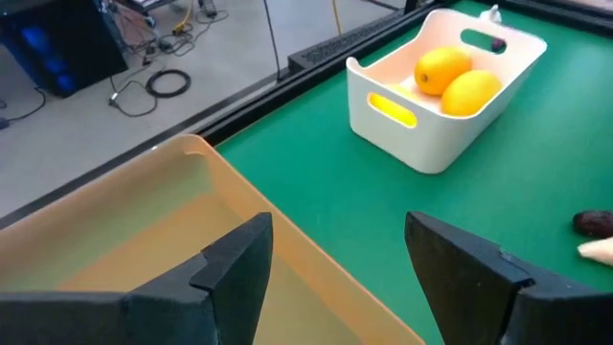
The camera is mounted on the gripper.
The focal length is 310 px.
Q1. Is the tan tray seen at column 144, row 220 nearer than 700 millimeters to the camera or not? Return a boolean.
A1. true

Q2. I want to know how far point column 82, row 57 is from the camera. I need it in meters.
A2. ~1.90 meters

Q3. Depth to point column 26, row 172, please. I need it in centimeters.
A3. ~151 centimeters

